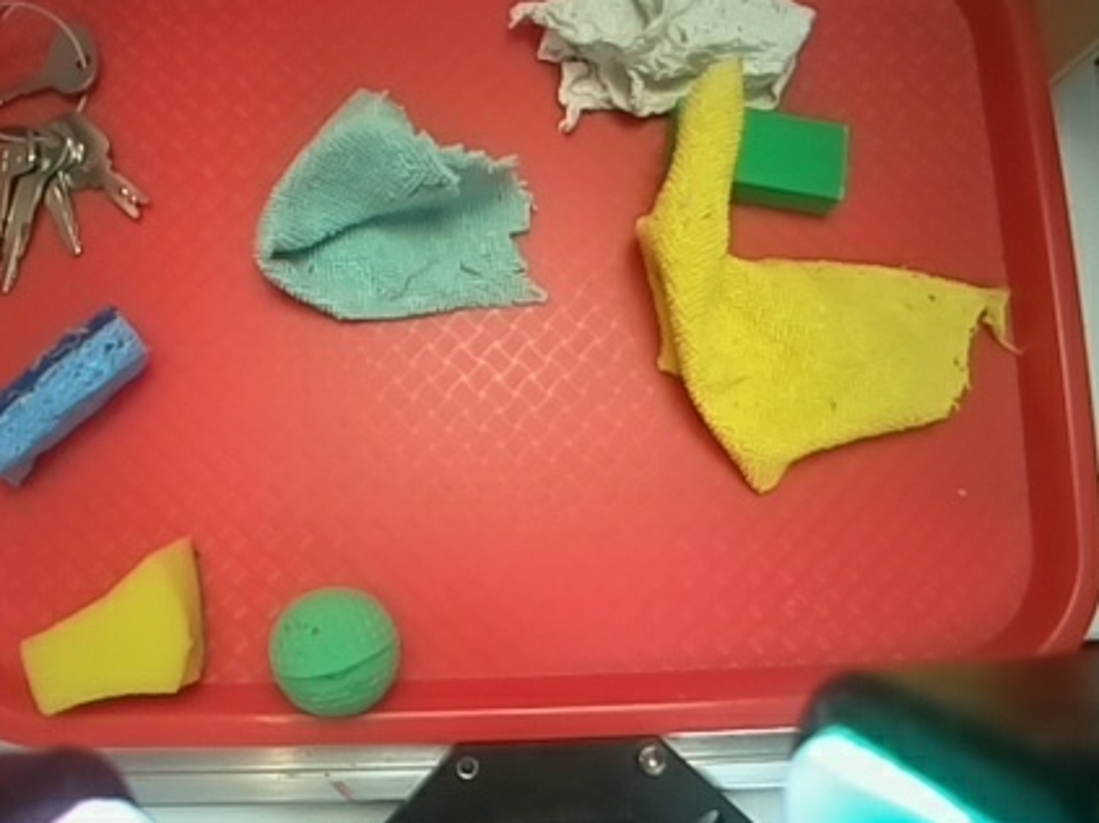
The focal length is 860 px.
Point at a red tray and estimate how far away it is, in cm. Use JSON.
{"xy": [481, 564], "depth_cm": 29.0}
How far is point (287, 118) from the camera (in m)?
0.304
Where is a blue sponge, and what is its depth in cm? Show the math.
Location: (53, 390)
Opposite edges: (29, 368), (80, 424)
Apparent size = √((80 − 29)² + (424 − 368)²) = 76 px
True size ≈ 2.4 cm
Depth = focal length × true size / apparent size = 860 × 2.4 / 76 = 27.2 cm
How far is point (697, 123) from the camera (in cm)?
26.3
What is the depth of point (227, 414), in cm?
29.3
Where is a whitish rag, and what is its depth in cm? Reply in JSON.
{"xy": [653, 16], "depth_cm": 28.4}
